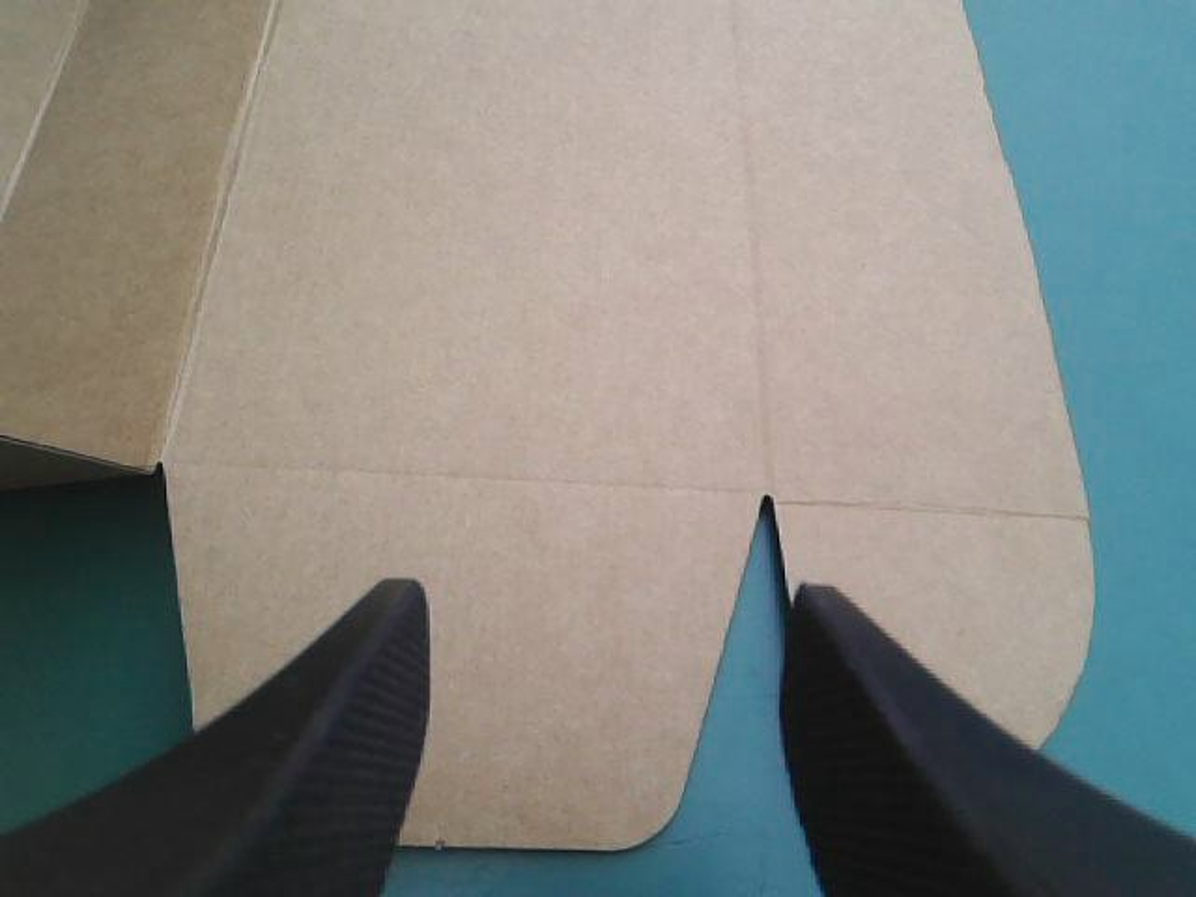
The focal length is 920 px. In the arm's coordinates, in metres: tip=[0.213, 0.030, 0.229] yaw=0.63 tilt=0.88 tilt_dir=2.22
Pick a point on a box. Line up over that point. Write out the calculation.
Box: pixel (522, 279)
Going straight down, the gripper lands at: (608, 789)
Error right in the picture ≈ -0.030 m
Error up in the picture ≈ 0.163 m
Picture right, in the arm's axes = (cos(yaw), sin(yaw)) = (cos(0.63), sin(0.63)) = (0.808, 0.589)
Picture up, in the arm's axes = (-sin(yaw), cos(yaw)) = (-0.589, 0.808)
Move = error right × picture right + error up × picture up = -0.030 × (0.808, 0.589) + 0.163 × (-0.589, 0.808) = (-0.120, 0.114) m
Target = tip + move = (0.213, 0.030) + (-0.120, 0.114) = (0.093, 0.144) m
Distance to move = √((-0.120)² + 0.114²) = 0.166 m
Lined up before moving (within 0.02 m)? 0.166 ≥ 0.02, so no
